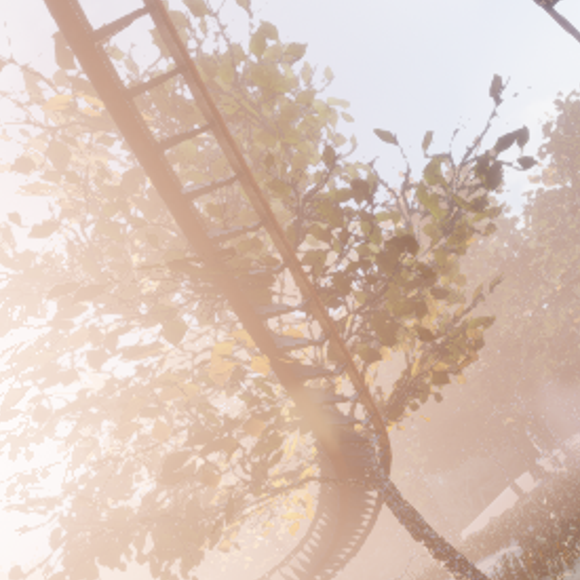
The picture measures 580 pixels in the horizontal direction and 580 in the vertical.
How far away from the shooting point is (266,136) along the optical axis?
19667mm

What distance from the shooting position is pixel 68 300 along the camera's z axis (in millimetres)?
15706

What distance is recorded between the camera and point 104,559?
16.3 meters

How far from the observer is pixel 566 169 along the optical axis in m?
79.0

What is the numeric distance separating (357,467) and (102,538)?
6962mm

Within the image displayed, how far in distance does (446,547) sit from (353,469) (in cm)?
362

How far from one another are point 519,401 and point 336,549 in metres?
37.6

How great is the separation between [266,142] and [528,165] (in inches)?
283

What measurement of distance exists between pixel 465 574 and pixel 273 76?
13635 mm

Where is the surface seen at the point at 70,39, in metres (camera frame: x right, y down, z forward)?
(-3.23, -3.74, 12.50)

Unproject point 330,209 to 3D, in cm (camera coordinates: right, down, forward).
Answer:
(95, -152, 1453)

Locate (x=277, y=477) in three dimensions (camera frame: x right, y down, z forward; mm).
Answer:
(-341, 6214, 21824)

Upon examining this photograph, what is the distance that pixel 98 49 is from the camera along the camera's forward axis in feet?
45.5

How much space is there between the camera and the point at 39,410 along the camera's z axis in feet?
52.2

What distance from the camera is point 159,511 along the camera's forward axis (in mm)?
17287

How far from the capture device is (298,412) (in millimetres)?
15882

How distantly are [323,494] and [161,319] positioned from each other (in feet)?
41.1

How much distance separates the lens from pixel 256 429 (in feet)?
50.3
